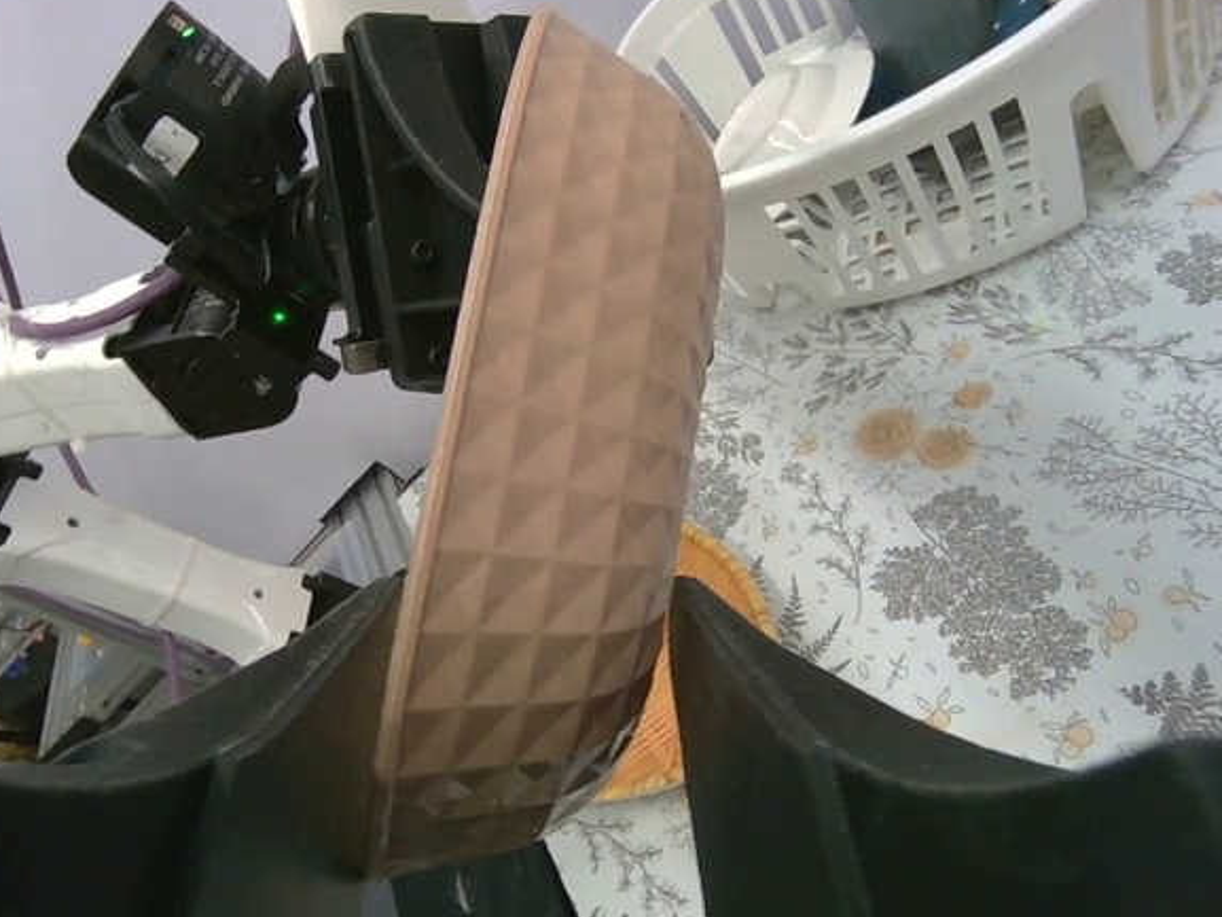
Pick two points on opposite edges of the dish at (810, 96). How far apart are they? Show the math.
Actual size ~ 13.1 cm
Opposite edges: (722, 129), (873, 74)
Apparent size = sqrt((873 - 722)**2 + (129 - 74)**2) = 161 px
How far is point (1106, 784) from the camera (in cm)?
3.7
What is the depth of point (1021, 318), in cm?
50.9
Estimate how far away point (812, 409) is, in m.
0.578
